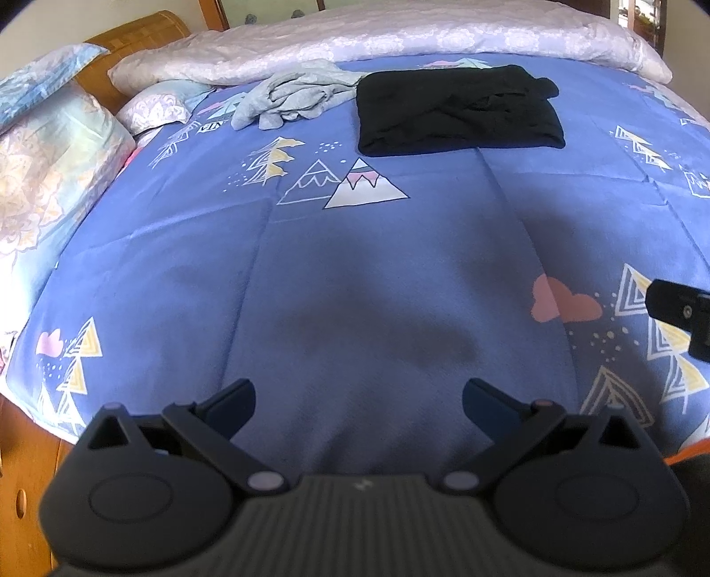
[INFO] depth to the spot at pixel 301,156 (inches): 17.1
[INFO] the blue bedspread at 400,275 camera depth (inches): 11.0
[INFO] depth at the spot at pixel 435,103 (inches): 14.2
